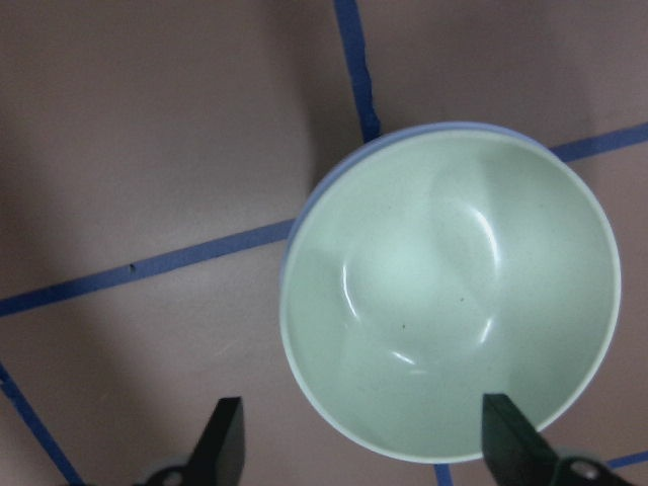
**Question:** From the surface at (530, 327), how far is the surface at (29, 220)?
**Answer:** The surface at (530, 327) and the surface at (29, 220) are 25.2 centimeters apart.

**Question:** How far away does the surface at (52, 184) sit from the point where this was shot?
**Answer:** Relative to the camera, the surface at (52, 184) sits at a depth of 22.8 centimeters.

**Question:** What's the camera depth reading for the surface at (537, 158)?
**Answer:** From the viewpoint of this photo, the surface at (537, 158) is 18.0 centimeters away.

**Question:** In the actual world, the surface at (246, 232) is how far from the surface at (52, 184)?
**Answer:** A straight line from the surface at (246, 232) to the surface at (52, 184) would be 9.7 centimeters long.

